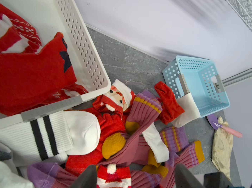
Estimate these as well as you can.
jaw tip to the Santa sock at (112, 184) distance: 7.0 inches
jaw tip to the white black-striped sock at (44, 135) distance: 7.8 inches
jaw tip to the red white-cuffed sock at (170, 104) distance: 11.2 inches
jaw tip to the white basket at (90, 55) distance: 9.4 inches
